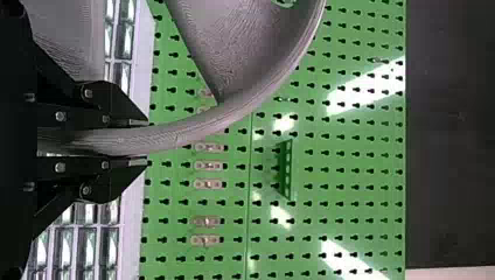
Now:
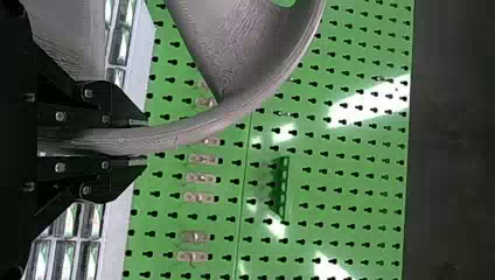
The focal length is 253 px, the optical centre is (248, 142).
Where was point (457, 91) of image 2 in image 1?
[451, 68]
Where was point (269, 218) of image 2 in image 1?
[275, 200]
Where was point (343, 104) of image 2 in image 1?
[341, 87]
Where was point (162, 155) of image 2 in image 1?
hidden
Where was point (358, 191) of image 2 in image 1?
[360, 170]
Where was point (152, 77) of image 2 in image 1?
[155, 70]
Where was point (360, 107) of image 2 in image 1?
[357, 89]
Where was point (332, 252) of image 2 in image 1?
[337, 229]
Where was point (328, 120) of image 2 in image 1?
[327, 104]
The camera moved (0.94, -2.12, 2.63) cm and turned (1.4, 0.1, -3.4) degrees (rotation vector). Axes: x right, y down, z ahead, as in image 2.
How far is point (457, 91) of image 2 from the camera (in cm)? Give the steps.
Same point in image 1: (451, 68)
Lens distortion: small
Corrected for the turn = (451, 68) rotated by (-1.4, -0.1, 3.4) degrees = (453, 87)
Disparity in x = 453 − 457 = -4 px, too small to triangulate
Estimated depth ≈ 89.0 cm
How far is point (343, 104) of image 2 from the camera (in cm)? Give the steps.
Same point in image 1: (341, 87)
Lens distortion: small
Corrected for the turn = (341, 87) rotated by (-1.4, -0.1, 3.4) degrees = (343, 99)
Disparity in y = 99 − 104 = -5 px, too small to triangulate
Estimated depth ≈ 74.9 cm
